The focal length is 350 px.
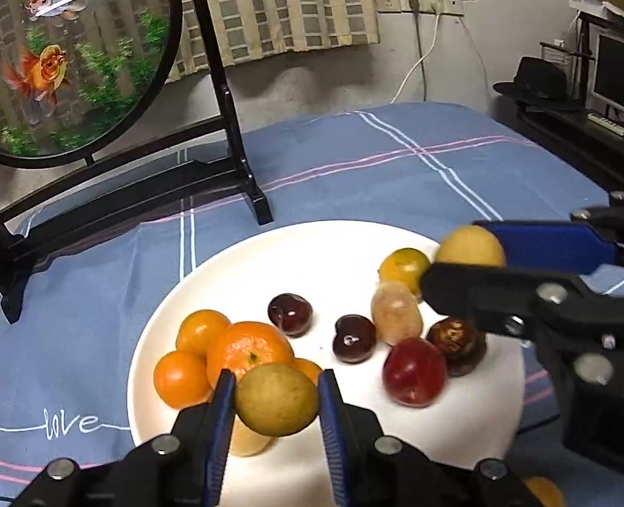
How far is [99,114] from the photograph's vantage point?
12.34 inches

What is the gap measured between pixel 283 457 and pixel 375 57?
1.102 metres

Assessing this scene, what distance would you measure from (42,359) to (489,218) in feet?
1.506

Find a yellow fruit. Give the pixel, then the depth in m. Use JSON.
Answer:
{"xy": [276, 398], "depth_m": 0.101}

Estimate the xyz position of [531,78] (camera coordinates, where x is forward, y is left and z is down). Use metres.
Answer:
(0.893, -0.731, -0.588)

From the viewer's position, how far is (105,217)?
0.378 meters

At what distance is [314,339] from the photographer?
24.4cm

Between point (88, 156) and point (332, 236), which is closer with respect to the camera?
point (332, 236)

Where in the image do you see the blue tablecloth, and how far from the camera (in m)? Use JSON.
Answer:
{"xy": [56, 326], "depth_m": 0.283}

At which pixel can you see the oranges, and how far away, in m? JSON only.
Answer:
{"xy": [249, 352], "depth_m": 0.157}

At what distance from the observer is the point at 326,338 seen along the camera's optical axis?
0.243m

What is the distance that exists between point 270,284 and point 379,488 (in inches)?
8.94

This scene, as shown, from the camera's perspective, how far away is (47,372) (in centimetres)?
23.8

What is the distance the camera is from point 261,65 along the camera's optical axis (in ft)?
2.994

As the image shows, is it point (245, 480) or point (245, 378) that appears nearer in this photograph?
point (245, 378)

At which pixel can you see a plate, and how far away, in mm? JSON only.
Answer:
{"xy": [304, 503], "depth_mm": 154}

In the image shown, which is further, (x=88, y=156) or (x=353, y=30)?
(x=353, y=30)

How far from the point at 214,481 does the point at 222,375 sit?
43mm

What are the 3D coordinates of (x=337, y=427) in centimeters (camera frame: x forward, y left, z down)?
(8.4, -0.7, 4.5)

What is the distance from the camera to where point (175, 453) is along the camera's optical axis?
67mm

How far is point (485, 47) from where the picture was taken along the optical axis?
3.321ft
